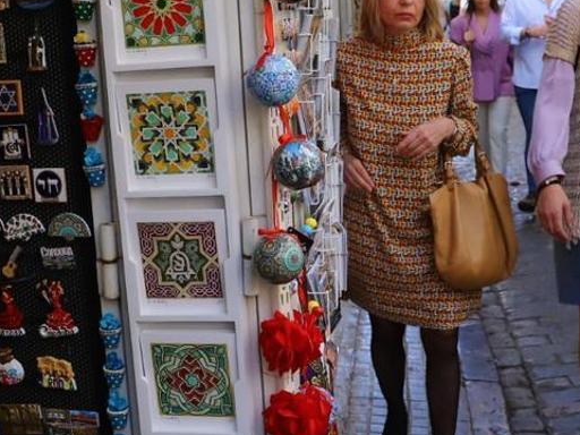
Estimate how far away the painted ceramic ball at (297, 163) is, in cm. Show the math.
Opposite edges: (298, 136), (298, 190)
Real size ≈ 14.3 cm
Apparent size = 190 - 136 = 54 px
Focal length ≈ 1040 px
Depth = focal length × real size / apparent size = 1040 × 14.3 / 54 = 275.4 cm
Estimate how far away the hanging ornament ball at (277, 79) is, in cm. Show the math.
Opposite edges: (245, 79), (301, 79)
Real size ≈ 14.3 cm
Apparent size = 301 - 245 = 56 px
Depth = focal length × real size / apparent size = 1040 × 14.3 / 56 = 265.6 cm
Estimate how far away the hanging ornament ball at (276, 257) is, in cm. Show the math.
Opposite edges: (252, 257), (307, 257)
Real size ≈ 14.7 cm
Apparent size = 307 - 252 = 55 px
Depth = focal length × real size / apparent size = 1040 × 14.7 / 55 = 278.0 cm
